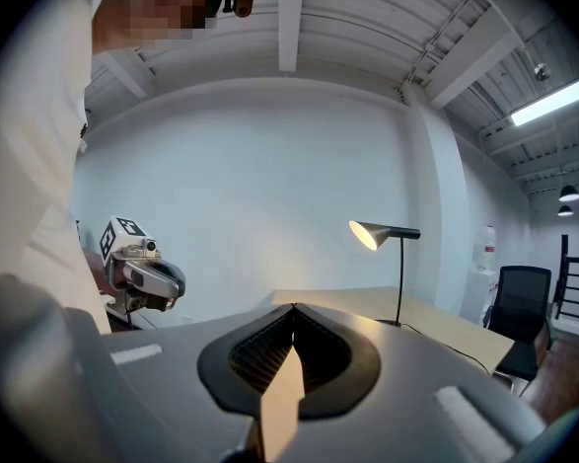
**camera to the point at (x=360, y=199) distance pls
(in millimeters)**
Approx. 1012 millimetres.

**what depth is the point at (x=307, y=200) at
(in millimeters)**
Approx. 1008 millimetres.

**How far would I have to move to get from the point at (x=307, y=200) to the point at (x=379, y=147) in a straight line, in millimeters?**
Approx. 806 millimetres.

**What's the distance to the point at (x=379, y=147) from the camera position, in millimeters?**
Approx. 1040 millimetres.

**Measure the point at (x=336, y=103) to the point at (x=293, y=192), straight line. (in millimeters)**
Approx. 955 millimetres.

